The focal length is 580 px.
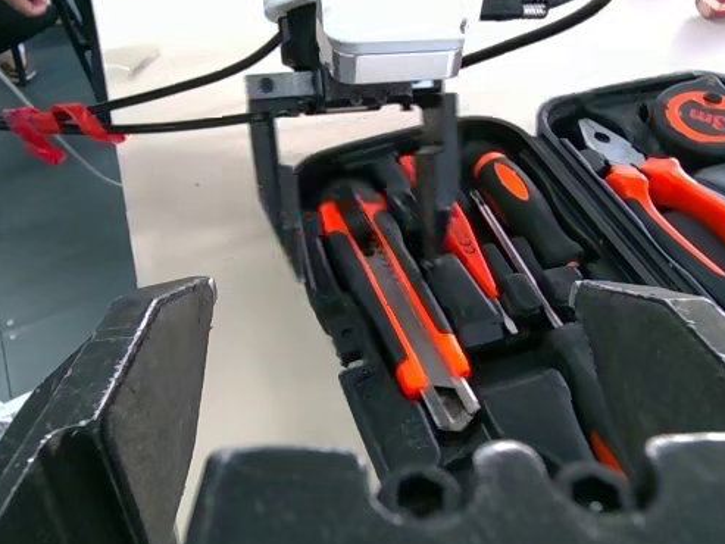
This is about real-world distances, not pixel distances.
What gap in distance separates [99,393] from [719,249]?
28.7cm

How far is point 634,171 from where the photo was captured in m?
0.292

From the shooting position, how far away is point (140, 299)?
3.11 inches

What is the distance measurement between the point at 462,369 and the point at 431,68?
11.6 centimetres

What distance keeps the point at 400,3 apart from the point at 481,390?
14.2 cm

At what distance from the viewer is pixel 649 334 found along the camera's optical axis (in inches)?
3.09

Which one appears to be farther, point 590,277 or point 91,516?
point 590,277

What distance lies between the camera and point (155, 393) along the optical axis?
0.070 m

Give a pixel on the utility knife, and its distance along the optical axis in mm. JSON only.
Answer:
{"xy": [391, 305], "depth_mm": 253}

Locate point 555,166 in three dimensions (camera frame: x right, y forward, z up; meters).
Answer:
(0.098, 0.298, 0.053)

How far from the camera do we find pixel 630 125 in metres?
0.328

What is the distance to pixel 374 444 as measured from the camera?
21.1 centimetres

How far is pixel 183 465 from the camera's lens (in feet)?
0.255

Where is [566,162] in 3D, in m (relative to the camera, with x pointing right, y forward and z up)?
(0.105, 0.302, 0.056)

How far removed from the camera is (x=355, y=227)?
28.3 cm

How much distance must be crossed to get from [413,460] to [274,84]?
0.150m

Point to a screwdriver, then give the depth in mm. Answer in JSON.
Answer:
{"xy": [518, 202], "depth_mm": 289}

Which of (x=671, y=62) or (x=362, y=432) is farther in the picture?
(x=671, y=62)

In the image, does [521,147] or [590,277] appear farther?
[521,147]
